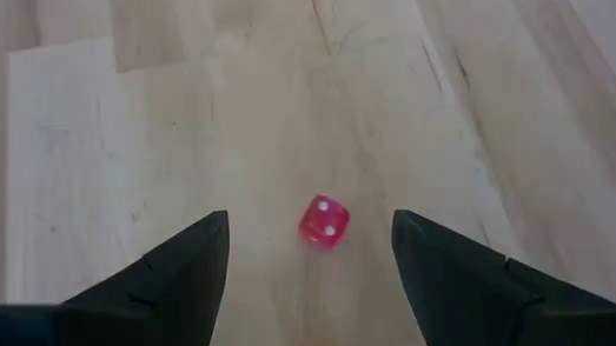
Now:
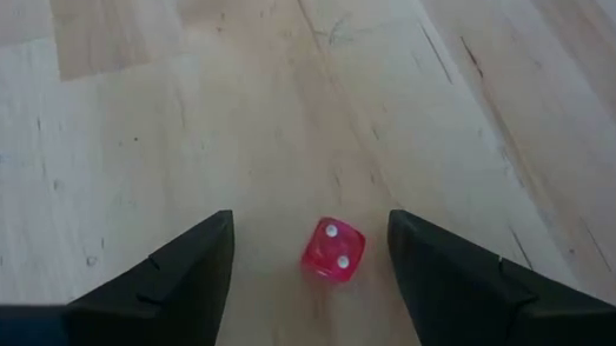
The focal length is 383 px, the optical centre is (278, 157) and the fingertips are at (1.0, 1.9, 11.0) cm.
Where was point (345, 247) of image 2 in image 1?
[333, 219]
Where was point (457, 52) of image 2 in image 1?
[449, 64]
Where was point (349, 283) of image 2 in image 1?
[334, 247]
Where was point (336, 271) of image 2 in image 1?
[324, 237]
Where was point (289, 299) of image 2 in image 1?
[285, 257]
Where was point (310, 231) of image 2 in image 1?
[306, 206]
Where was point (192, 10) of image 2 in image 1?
[225, 18]
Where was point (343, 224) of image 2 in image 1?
[333, 201]
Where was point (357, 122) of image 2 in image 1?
[356, 122]
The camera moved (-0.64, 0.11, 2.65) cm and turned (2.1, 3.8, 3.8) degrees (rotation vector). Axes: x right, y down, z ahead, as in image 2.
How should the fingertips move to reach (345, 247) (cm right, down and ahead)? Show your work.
Match in image 1: (333, 219)
Lens distortion: small
Without the rotation = (333, 219) rotated by (-2.1, -3.8, -3.8) degrees = (312, 230)
Shift in x = 312 - 345 = -33 px
Pixels from centre = 312 - 278 = 34 px
Depth = (focal length * move right - pixels from centre * move ahead) / shift = (383 * (-0.64) - 34 * 2.65) / (-33) = (-245.12 - 90.1) / (-33) = -335.22 / (-33) = 10.2 cm
Right of the camera = (x - centre x) * depth / focal length = (345 - 278) * 10.2 / 383 = 1.8 cm
Down from the camera = (y - centre y) * depth / focal length = (247 - 157) * 10.2 / 383 = 2.4 cm
Offset = (right, down, depth) - fingertips = (1.8, 2.4, 10.2) - (1.0, 1.9, 11.0) = (0.8, 0.5, -0.8) cm
Between the fingers? yes
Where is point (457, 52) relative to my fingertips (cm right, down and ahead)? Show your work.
Match in image 1: (449, 64)
Lens distortion: small
Without the rotation = (449, 64) rotated by (-2.1, -3.8, -3.8) degrees = (412, 71)
Shift in x = 412 - 457 = -45 px
Pixels from centre = 412 - 278 = 134 px
Depth = (focal length * move right - pixels from centre * move ahead) / shift = (383 * (-0.64) - 134 * 2.65) / (-45) = (-245.12 - 355.1) / (-45) = -600.22 / (-45) = 13.3 cm
Right of the camera = (x - centre x) * depth / focal length = (457 - 278) * 13.3 / 383 = 6.2 cm
Down from the camera = (y - centre y) * depth / focal length = (52 - 157) * 13.3 / 383 = -3.6 cm
Offset = (right, down, depth) - fingertips = (6.2, -3.6, 13.3) - (1.0, 1.9, 11.0) = (5.2, -5.5, 2.3) cm
Between the fingers? no
